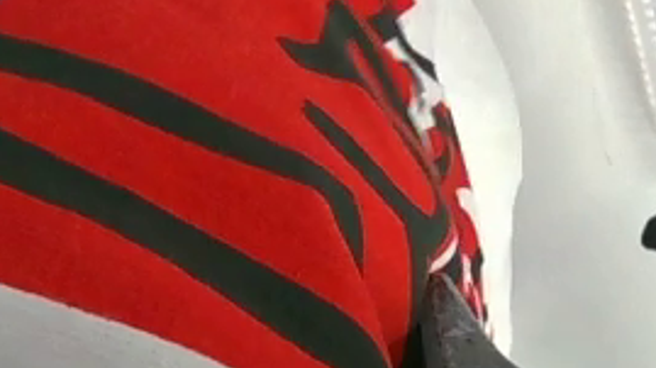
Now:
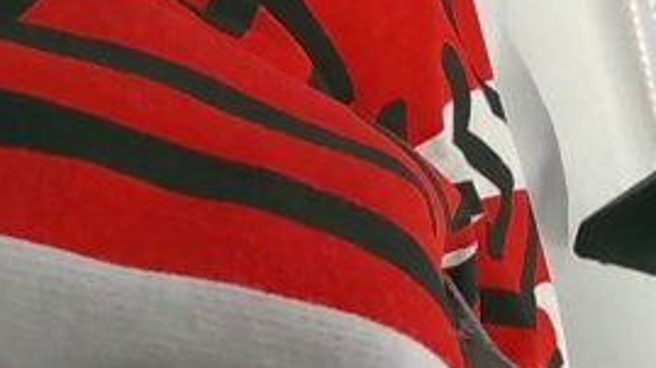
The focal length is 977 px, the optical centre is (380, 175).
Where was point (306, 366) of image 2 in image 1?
moved
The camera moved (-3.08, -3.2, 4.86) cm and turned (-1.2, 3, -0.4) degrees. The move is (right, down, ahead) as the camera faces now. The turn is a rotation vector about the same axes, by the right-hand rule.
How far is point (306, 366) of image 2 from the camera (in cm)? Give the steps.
Match in image 1: it moved, so can't triangulate
Depth by eye ~ 8.3 cm
